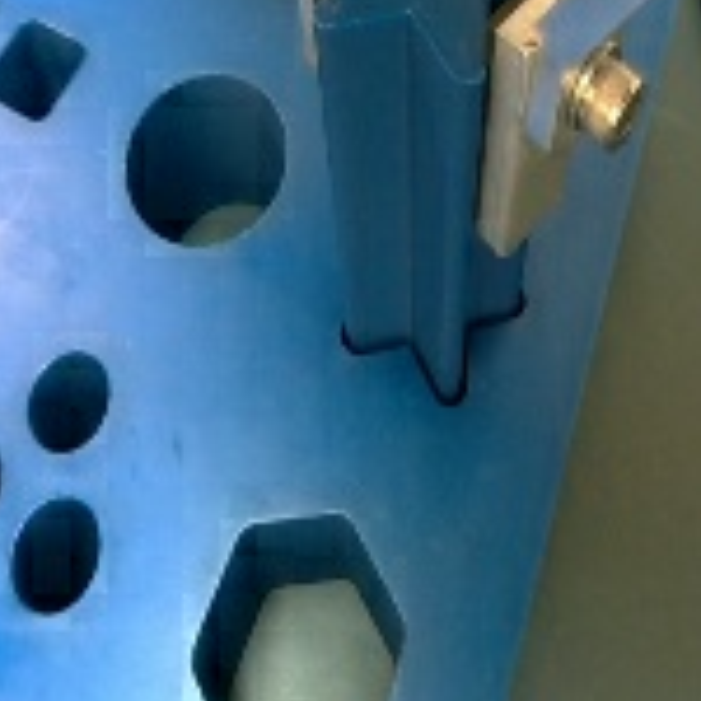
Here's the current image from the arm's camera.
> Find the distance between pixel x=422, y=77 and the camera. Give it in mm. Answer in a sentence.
It's 115 mm away.
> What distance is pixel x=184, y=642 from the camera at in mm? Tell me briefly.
Around 158 mm.
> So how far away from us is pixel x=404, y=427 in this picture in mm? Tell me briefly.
Depth: 172 mm.
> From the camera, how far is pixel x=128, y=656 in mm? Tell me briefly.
Close to 157 mm.
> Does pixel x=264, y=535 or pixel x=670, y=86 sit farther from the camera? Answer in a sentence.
My answer is pixel x=670, y=86.
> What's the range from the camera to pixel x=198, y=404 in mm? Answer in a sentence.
I'd estimate 174 mm.
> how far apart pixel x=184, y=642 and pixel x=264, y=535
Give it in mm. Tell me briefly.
Roughly 24 mm.
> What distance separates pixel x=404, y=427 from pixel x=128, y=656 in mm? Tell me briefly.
About 69 mm.
